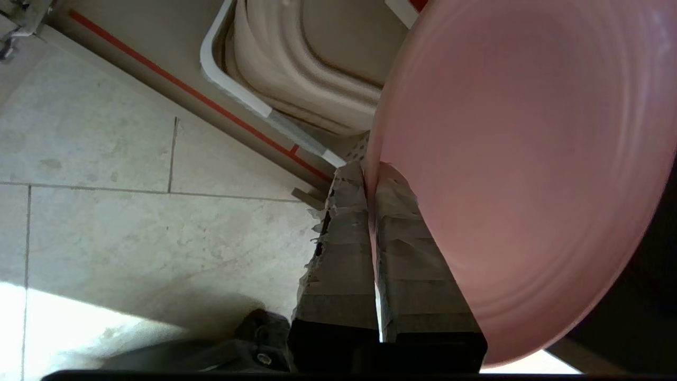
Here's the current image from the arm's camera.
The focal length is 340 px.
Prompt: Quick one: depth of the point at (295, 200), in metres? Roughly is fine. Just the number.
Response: 0.70

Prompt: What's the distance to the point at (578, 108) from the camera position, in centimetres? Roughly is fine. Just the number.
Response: 19

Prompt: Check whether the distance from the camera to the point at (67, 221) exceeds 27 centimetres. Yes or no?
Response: yes

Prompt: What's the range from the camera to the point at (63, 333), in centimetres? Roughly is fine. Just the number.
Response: 55

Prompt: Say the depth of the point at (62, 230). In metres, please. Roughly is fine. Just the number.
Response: 0.52

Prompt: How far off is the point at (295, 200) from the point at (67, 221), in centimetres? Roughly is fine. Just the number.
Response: 37

